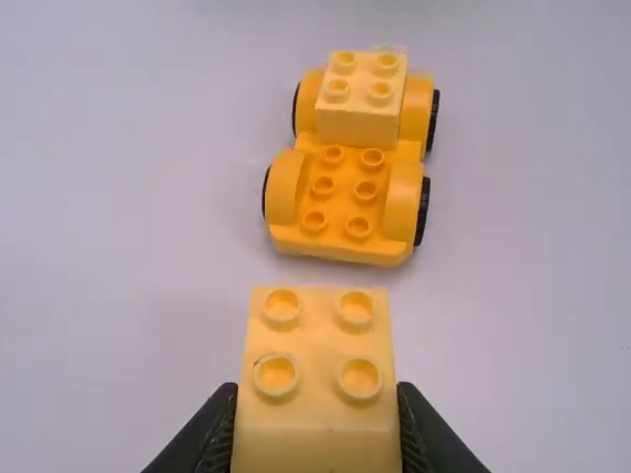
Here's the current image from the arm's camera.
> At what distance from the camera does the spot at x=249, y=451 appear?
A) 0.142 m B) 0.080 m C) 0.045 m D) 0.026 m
B) 0.080 m
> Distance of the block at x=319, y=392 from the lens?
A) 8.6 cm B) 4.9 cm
A) 8.6 cm
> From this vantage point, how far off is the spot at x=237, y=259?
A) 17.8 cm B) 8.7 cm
A) 17.8 cm
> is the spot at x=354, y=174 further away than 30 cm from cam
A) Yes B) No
B) No
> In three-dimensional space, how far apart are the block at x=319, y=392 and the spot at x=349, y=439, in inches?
0.4 in.
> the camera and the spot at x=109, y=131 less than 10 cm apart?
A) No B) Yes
A) No
